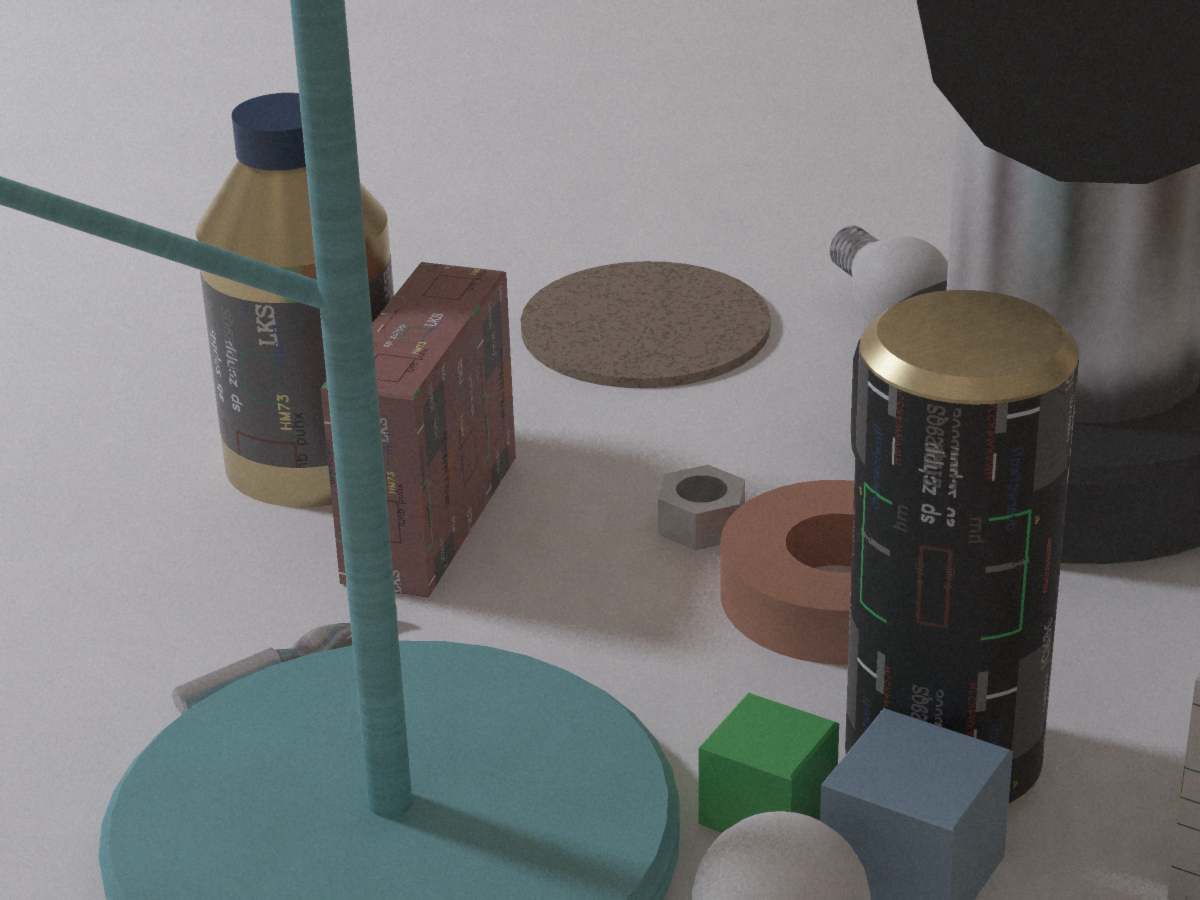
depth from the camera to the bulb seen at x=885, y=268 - 83.6 centimetres.
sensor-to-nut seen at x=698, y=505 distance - 73.7 centimetres.
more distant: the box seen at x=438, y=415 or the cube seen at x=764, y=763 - The box.
